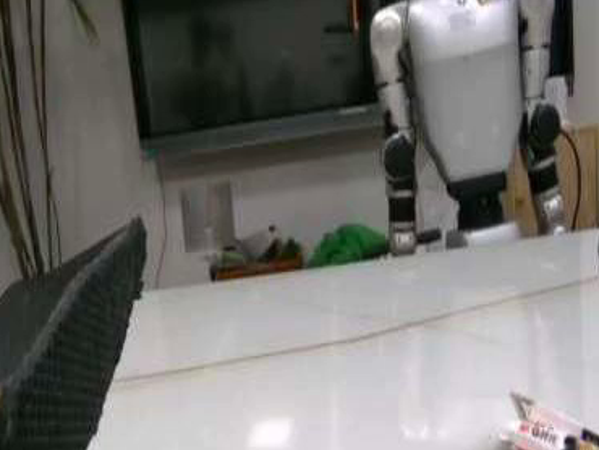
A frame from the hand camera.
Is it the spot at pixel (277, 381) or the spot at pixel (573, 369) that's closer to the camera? The spot at pixel (573, 369)
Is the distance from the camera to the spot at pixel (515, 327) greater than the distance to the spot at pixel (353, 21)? No
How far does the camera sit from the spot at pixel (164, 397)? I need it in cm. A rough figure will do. 57 cm
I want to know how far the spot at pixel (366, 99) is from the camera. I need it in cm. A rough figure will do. 225 cm
